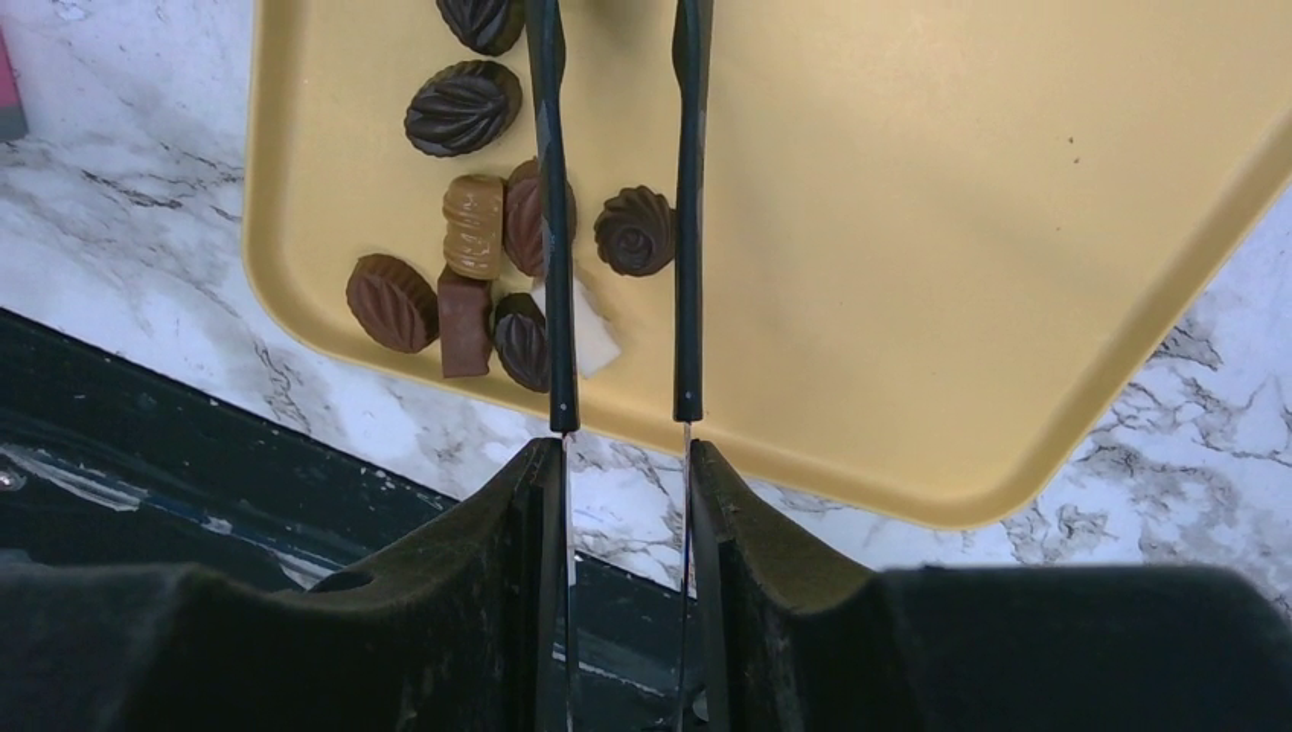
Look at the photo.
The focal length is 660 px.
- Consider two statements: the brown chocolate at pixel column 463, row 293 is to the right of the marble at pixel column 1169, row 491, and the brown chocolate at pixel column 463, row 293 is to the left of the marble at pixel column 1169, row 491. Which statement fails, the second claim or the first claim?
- The first claim
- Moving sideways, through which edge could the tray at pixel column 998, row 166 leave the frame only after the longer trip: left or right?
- Left
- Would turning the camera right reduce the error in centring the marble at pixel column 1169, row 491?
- Yes
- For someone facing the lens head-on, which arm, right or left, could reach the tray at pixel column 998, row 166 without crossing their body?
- Left
